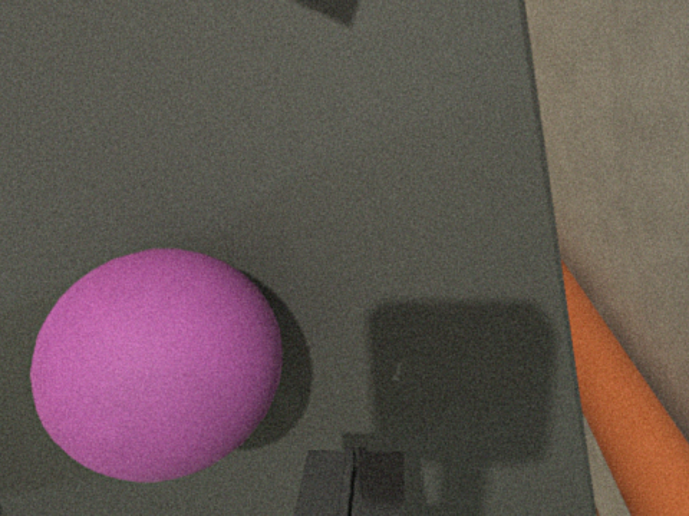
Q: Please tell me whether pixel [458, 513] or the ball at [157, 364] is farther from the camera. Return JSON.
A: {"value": "pixel [458, 513]"}
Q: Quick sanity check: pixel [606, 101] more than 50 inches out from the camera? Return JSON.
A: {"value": false}
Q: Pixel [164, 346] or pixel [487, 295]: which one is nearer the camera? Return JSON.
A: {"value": "pixel [164, 346]"}
